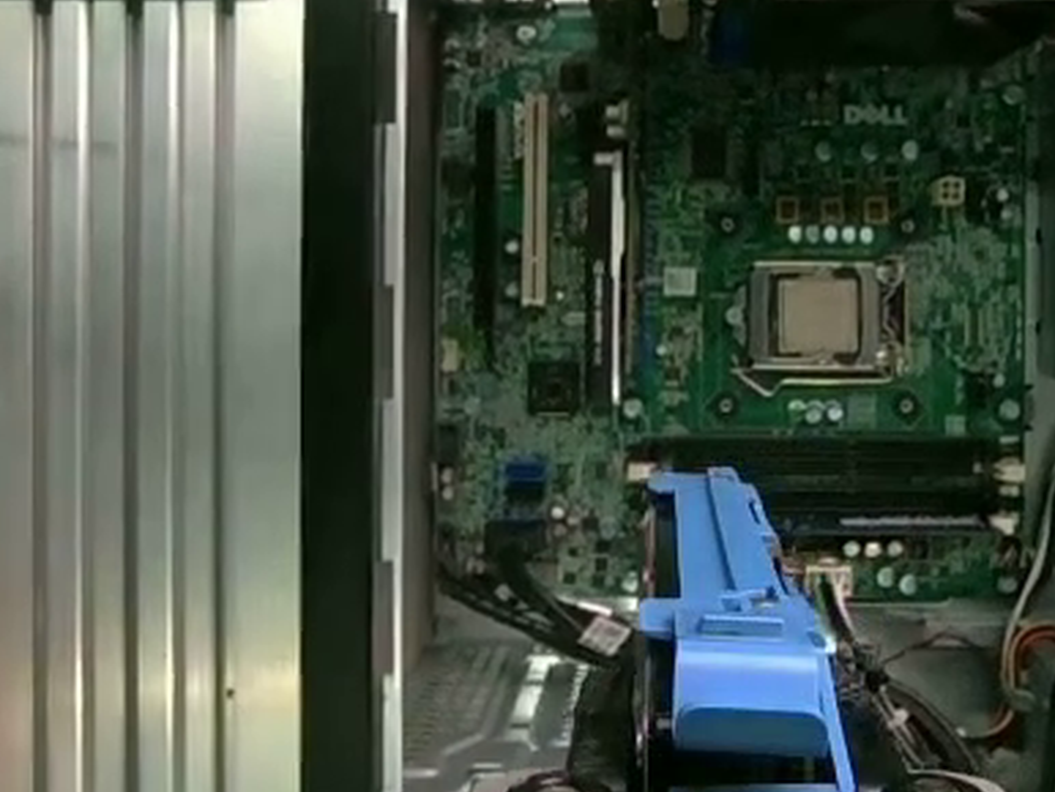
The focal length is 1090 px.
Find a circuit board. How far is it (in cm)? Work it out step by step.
Location: (695, 252)
Opposite edges: (441, 303), (1023, 303)
Apparent span = 1023 - 441 = 582 px
Real span: about 24.1 cm
Distance from the camera = focal length * real span / apparent span = 1090 * 24.1 / 582 = 45.1 cm
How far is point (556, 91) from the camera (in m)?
0.45
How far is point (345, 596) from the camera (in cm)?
29.2
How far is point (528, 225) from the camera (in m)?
0.44
